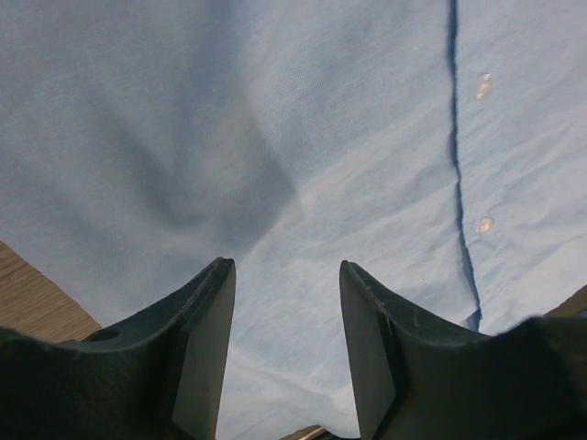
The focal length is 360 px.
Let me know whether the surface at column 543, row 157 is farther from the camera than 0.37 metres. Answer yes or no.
No
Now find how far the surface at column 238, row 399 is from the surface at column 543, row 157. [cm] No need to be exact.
About 23 centimetres, straight-line.
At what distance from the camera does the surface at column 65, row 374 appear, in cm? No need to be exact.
Around 4 centimetres.
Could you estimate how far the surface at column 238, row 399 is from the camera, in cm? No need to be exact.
24 centimetres from the camera.
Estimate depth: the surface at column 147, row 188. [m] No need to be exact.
Looks like 0.14 metres.
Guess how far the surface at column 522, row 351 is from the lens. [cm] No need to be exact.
Estimated at 4 centimetres.
